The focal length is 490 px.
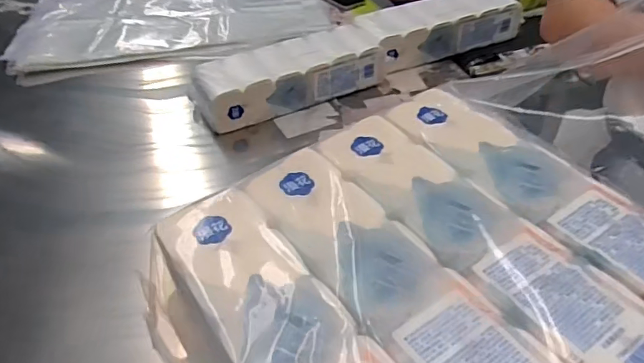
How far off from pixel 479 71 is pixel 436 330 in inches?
34.69

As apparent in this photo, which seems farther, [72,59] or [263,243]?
[72,59]

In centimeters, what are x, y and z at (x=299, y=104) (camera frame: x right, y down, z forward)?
(-4.6, -15.6, 100.7)

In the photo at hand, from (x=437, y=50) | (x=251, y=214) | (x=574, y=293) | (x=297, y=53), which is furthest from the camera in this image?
(x=437, y=50)

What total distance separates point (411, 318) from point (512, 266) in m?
0.099

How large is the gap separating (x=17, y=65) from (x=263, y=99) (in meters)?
0.621

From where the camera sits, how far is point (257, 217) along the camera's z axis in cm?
44.5

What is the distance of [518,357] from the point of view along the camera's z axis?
1.111 ft

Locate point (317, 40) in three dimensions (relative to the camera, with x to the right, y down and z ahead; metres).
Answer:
(-0.010, -0.289, 1.021)

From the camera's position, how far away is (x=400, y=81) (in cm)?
108.6

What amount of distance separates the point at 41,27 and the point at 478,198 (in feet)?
3.951

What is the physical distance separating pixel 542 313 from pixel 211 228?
27.7 cm

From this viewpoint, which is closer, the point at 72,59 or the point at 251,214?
the point at 251,214

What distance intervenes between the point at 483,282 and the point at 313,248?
14.0 centimetres

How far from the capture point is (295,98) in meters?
1.002

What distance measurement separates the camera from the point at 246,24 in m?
1.253

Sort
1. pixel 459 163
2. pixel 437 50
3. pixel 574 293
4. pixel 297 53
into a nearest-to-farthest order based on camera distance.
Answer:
pixel 574 293
pixel 459 163
pixel 297 53
pixel 437 50

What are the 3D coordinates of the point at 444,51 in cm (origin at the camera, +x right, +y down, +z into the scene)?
(27.3, -29.0, 111.7)

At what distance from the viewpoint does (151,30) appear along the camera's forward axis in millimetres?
1249

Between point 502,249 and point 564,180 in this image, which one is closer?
point 502,249

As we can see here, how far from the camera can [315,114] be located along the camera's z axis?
100.9 cm

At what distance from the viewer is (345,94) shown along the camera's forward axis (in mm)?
1052

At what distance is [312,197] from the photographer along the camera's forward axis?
461mm
